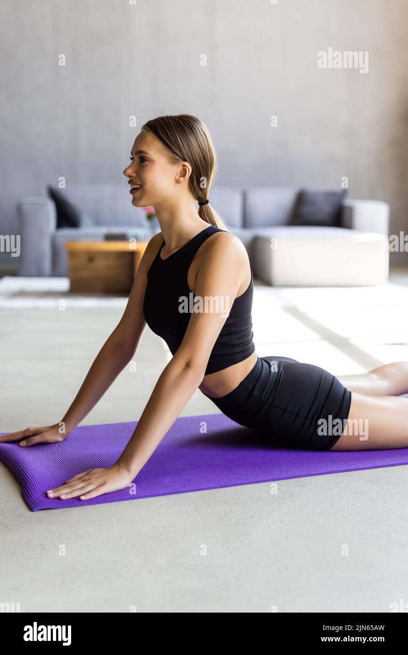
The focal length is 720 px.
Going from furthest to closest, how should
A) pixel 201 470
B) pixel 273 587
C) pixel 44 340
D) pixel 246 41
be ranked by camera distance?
1. pixel 246 41
2. pixel 44 340
3. pixel 201 470
4. pixel 273 587

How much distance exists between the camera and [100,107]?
7156 mm

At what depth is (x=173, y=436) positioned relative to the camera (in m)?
2.12

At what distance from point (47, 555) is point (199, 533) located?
12.6 inches

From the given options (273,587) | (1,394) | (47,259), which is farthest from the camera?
(47,259)

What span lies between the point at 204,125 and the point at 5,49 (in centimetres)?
592

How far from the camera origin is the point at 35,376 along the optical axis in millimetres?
2924

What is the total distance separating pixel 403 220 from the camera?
7.71m

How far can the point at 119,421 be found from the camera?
2.34 meters

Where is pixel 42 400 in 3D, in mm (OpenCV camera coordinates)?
(-578, 260, 2586)

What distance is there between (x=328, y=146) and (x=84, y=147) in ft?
8.21

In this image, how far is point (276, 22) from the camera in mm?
7277

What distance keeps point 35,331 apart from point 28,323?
0.25 meters

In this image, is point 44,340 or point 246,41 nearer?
point 44,340

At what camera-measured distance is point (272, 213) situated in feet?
22.4

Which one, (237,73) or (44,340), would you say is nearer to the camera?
(44,340)

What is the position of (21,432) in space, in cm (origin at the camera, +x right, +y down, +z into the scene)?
(-51, 30, 204)

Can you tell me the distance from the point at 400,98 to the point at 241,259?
6511mm

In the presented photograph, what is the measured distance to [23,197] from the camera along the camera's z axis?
281 inches

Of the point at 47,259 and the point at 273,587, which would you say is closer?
the point at 273,587

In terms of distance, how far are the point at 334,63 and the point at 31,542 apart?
22.9 feet

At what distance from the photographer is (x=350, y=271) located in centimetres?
581
